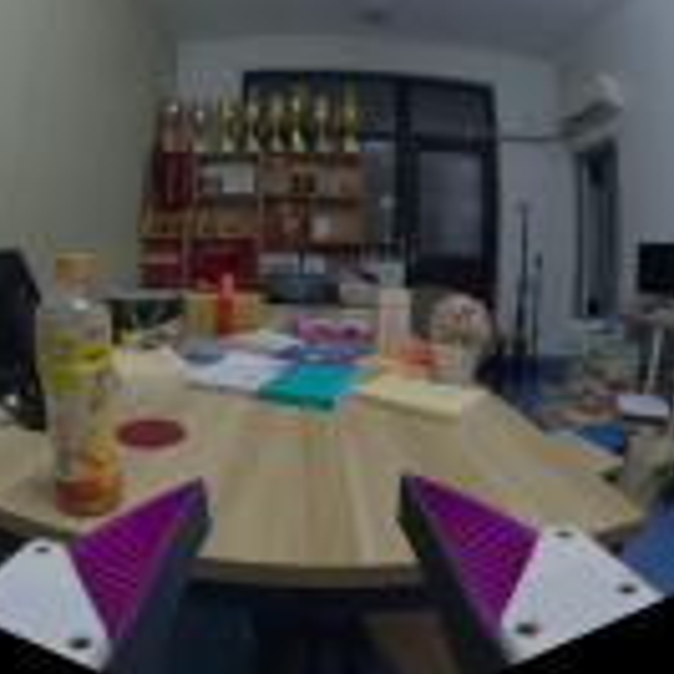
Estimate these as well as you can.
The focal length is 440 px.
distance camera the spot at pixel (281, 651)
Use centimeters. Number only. 84.1
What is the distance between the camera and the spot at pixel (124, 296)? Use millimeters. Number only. 2924
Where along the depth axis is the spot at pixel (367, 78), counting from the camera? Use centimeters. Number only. 356.2
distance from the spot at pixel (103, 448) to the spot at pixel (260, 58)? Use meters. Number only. 4.089
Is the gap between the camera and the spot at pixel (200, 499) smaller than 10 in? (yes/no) Yes
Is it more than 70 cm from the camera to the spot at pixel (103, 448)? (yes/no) No
